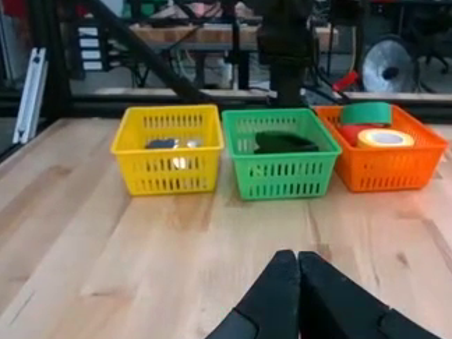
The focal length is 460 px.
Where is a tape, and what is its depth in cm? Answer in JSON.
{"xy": [374, 138], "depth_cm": 49.5}
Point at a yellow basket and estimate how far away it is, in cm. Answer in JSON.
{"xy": [161, 170], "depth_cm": 46.4}
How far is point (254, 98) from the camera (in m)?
0.753
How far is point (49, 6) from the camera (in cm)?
64.3
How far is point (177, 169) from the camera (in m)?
0.465
